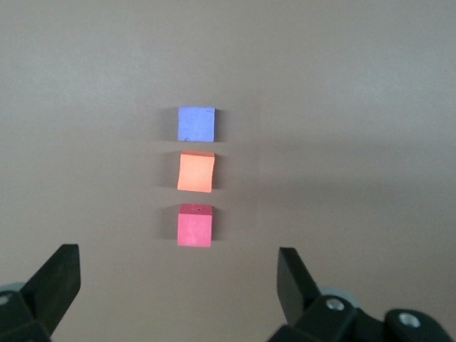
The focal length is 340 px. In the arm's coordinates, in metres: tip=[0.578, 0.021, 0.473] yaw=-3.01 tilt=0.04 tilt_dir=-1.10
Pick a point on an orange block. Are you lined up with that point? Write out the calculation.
Orange block: pixel (196, 163)
Going straight down, the gripper lands at: (198, 162)
Offset right in the picture ≈ -0.004 m
Offset up in the picture ≈ -0.001 m
Picture right, in the arm's axes = (cos(yaw), sin(yaw)) = (cos(-3.01), sin(-3.01)) = (-0.991, -0.131)
Picture up, in the arm's axes = (-sin(yaw), cos(yaw)) = (0.131, -0.991)
Move = offset right · picture right + offset up · picture up = -0.004 · (-0.991, -0.131) + (-0.001) · (0.131, -0.991) = (0.004, 0.002) m
Target = tip + move = (0.578, 0.021) + (0.004, 0.002) = (0.582, 0.023) m
Distance to move = √(0.004² + 0.002²) = 0.004 m
Lined up (within 0.02 m)? 0.004 < 0.02, so yes
